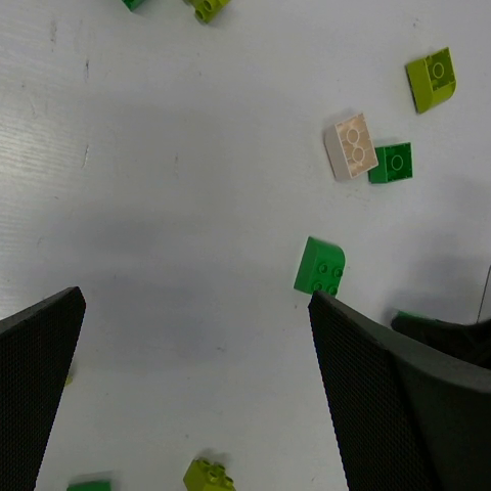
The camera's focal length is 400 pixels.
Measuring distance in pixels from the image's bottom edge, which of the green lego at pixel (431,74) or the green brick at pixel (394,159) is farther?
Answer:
the green lego
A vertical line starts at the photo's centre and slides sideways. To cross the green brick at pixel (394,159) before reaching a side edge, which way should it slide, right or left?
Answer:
right
